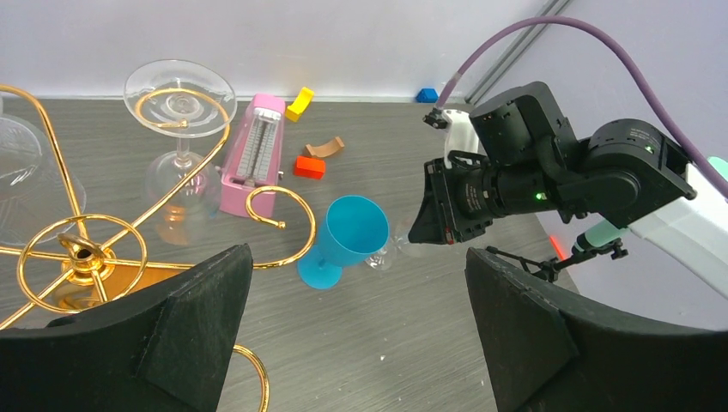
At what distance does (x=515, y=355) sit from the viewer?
10.0 cm

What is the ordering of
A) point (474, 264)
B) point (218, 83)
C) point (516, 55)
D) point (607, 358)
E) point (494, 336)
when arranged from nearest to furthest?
1. point (607, 358)
2. point (494, 336)
3. point (474, 264)
4. point (218, 83)
5. point (516, 55)

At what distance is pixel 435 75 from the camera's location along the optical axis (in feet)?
2.935

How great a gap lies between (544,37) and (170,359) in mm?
982

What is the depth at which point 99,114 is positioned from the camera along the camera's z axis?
57.4cm

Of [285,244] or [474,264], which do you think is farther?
[285,244]

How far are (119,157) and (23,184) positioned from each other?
36.2 cm

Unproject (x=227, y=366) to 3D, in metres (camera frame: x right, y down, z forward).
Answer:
(-0.046, 0.054, 0.123)

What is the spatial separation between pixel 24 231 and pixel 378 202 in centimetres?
52.5

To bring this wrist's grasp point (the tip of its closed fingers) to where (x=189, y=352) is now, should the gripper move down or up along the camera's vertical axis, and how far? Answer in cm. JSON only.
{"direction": "down", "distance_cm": 2.0}

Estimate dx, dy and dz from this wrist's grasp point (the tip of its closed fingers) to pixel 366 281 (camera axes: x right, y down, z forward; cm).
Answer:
(0.7, 10.7, 46.9)

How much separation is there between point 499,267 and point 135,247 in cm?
52.7

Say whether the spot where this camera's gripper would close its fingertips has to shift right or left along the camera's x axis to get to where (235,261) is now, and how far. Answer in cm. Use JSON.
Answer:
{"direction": "left", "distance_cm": 4.2}

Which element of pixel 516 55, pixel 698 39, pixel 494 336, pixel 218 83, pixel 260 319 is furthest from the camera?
pixel 516 55

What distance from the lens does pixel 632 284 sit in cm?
76.0

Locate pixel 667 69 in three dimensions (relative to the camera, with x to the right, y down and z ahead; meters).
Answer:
(0.546, -0.248, 0.661)

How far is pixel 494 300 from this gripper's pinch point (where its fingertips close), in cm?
5.6

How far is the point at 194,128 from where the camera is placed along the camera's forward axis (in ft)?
0.810

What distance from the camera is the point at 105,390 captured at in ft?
0.214

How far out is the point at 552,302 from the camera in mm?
87

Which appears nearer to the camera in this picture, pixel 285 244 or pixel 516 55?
pixel 285 244

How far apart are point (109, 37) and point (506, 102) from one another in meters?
0.555

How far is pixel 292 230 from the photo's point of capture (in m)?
0.610

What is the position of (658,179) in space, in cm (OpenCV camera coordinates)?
(22.1, -2.0, 27.6)

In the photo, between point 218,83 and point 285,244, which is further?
point 285,244

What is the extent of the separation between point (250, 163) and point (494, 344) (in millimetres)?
461

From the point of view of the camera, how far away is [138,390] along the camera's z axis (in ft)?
0.246
